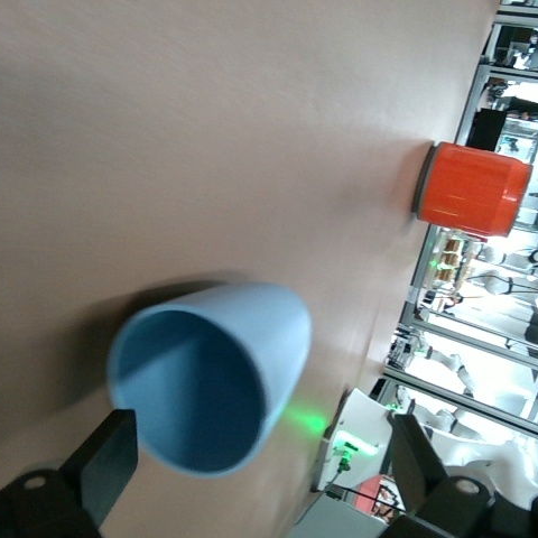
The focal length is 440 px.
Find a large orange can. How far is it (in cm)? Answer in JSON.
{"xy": [472, 191], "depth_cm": 90.9}
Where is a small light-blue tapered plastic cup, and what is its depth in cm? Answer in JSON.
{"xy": [205, 364], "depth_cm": 24.5}
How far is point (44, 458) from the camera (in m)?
0.174
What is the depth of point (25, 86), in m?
0.123
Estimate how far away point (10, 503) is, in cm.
9.8
